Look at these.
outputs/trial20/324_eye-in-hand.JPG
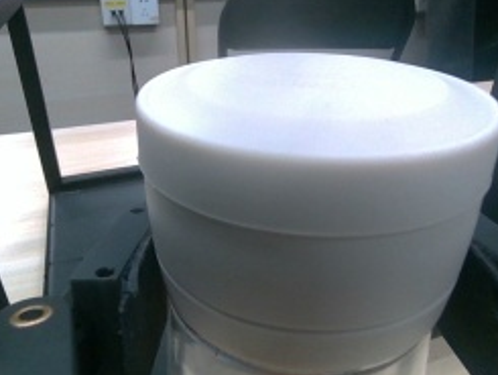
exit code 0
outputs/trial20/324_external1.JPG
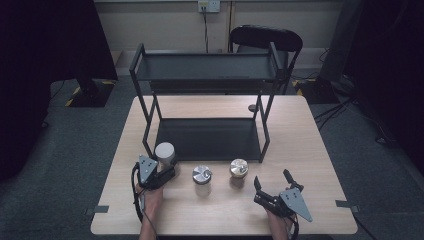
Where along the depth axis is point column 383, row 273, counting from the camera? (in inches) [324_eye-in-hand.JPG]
2.4 inches
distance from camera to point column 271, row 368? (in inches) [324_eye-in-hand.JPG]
2.8 inches
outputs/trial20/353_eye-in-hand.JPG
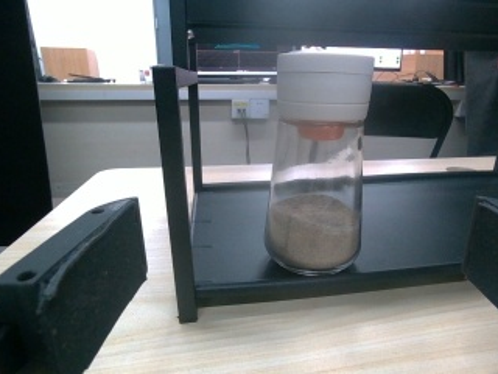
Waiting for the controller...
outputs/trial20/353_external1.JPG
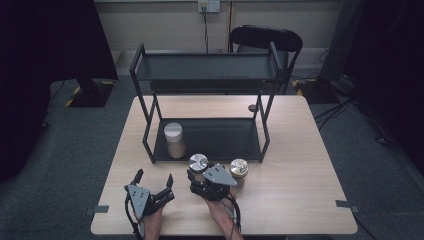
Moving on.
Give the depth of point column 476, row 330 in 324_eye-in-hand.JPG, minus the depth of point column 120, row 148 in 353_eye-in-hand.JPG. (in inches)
-61.1 inches
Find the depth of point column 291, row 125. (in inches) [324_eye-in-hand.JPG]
2.5 inches
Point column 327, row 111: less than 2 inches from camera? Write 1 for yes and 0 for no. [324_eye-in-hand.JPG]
0
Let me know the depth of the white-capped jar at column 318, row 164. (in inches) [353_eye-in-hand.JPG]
8.8 inches
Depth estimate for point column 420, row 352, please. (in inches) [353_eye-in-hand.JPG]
7.8 inches
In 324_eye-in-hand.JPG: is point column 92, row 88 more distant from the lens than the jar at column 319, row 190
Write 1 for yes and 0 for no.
1
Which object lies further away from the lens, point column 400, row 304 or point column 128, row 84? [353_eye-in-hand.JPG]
point column 128, row 84
